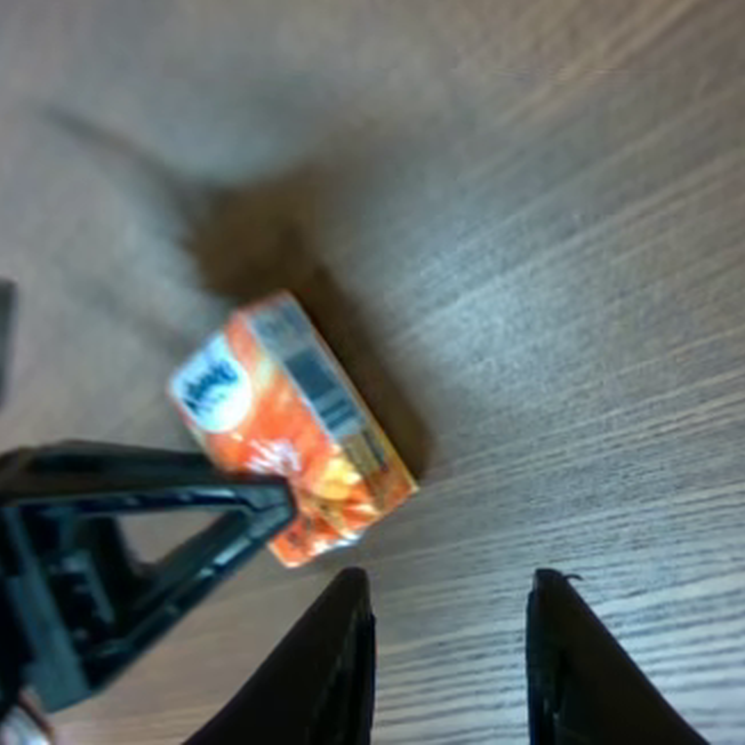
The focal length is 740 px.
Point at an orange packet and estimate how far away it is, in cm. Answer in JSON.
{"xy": [270, 405], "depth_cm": 22.5}
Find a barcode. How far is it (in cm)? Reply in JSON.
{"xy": [327, 398], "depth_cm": 22.4}
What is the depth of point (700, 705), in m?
0.202
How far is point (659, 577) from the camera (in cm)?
19.6
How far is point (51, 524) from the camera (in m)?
0.205
